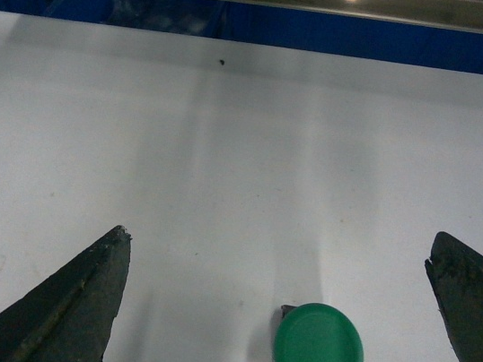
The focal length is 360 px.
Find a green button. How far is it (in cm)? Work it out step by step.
Position in the image: (320, 336)
Endpoints: (276, 334), (358, 334)
Apparent span = 358 - 276 = 82 px
Physical span ~ 3.6 cm
Distance = focal length * physical span / apparent span = 360 * 3.6 / 82 = 15.8 cm
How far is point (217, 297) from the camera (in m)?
0.230
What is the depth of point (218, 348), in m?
0.218
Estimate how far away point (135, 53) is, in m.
0.328
